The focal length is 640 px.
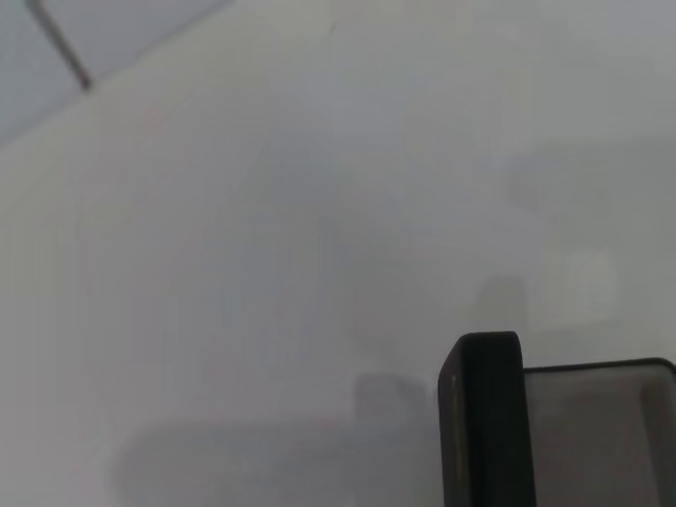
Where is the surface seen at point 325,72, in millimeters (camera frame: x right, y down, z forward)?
(-8, -270, 943)

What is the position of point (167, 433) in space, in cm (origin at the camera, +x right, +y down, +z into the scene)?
(-19.3, 20.8, 76.2)

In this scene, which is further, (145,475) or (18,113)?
(18,113)

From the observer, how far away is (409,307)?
2.587 ft

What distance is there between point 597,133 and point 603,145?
1.9cm

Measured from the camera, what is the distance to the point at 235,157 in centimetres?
90.3

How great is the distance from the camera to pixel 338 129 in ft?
2.958

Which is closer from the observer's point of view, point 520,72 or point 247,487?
point 247,487

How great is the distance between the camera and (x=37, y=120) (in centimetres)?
96.9

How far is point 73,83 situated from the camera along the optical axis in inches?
38.29

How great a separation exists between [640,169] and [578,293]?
0.192m

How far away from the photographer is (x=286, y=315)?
2.632 feet

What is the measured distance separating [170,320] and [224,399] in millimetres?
127

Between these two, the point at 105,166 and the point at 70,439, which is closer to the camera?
the point at 70,439

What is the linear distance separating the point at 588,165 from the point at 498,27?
253 mm

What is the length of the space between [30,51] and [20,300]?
0.364 m

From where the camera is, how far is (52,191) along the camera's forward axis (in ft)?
3.005

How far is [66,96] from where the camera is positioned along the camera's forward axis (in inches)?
38.32

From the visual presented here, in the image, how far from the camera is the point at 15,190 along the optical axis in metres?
0.924

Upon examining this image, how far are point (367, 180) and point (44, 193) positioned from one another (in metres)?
0.455

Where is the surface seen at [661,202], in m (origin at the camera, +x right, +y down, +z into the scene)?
(0.411, -0.068, 0.808)
